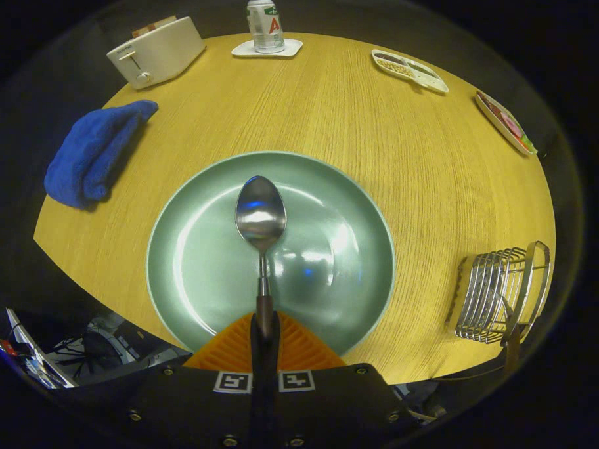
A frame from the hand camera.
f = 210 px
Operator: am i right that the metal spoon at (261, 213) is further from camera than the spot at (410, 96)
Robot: no
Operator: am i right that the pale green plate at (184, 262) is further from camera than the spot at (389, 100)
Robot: no
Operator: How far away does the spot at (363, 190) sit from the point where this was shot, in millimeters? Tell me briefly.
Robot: The spot at (363, 190) lies at roughly 163 mm from the camera.
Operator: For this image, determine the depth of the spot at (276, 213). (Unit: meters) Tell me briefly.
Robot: In camera coordinates, the spot at (276, 213) has a depth of 0.167 m.
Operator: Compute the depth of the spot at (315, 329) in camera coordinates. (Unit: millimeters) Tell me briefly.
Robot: From the viewpoint of this photo, the spot at (315, 329) is 154 mm away.
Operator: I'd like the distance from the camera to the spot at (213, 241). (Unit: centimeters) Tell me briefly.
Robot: In camera coordinates, the spot at (213, 241) has a depth of 17.7 cm.
